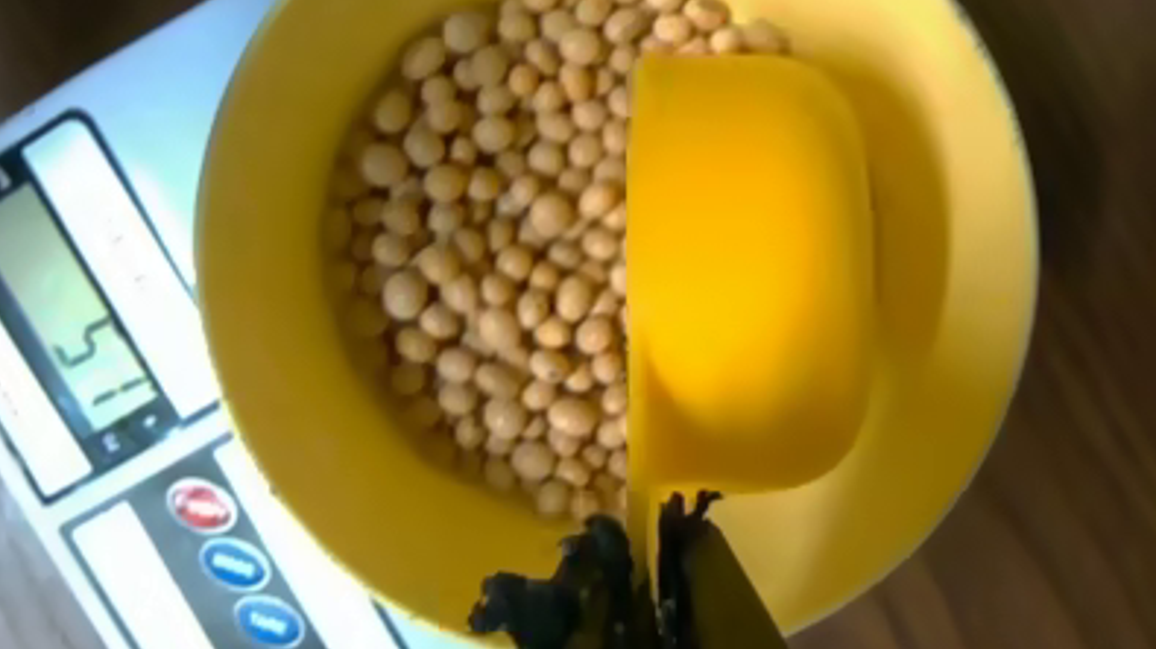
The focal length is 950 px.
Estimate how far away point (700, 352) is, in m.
0.119
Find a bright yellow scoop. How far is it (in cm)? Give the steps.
Position in the image: (747, 270)
Edge pixels: (627, 273), (873, 273)
Span in pixels = 873 - 627 = 246 px
Physical span ≈ 3.4 cm
Distance from the camera = focal length * physical span / span in pixels = 950 * 3.4 / 246 = 13.1 cm
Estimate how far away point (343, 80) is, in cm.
15.0
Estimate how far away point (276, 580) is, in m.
0.203
